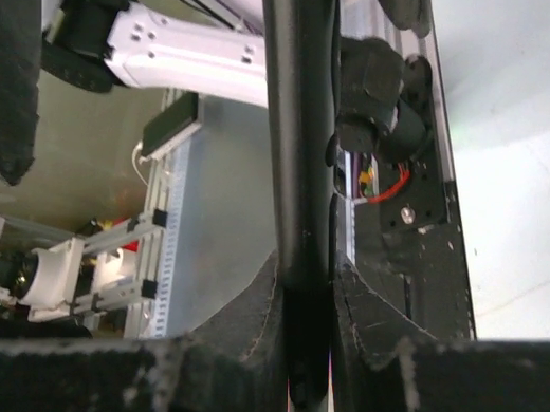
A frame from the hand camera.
Depth reading at the spot at <307, 144> (cm)? Just the number.
Answer:
8.5
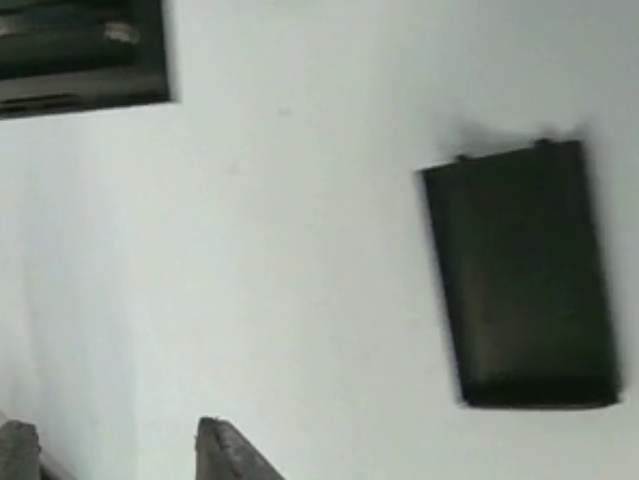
Depth reading at the spot at <233, 39> (cm)? Just the number.
Answer:
30.2
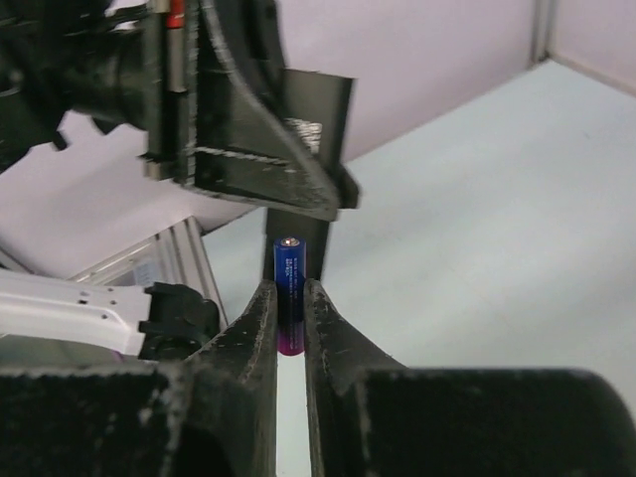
Depth reading at the spot at <475, 169> (cm)? Just the number.
Answer:
67.3
